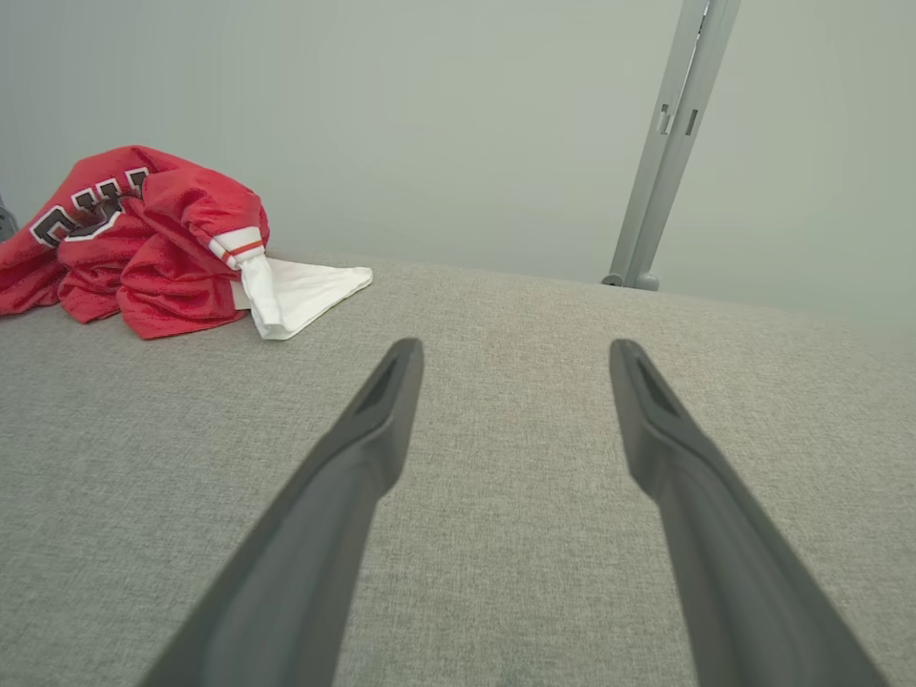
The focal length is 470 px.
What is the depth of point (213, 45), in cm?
59.0
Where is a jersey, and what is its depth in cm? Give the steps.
Position in the image: (110, 249)
Endpoints: (147, 340), (164, 153)
Apparent span = sqrt((164 - 147)^2 + (340 - 153)^2) = 188 px
True span ≈ 12.2 cm
Depth = focal length * true span / apparent span = 470 * 12.2 / 188 = 30.5 cm
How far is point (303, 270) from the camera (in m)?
0.38
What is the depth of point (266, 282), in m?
0.28
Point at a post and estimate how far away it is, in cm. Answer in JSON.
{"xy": [676, 144], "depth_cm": 67.7}
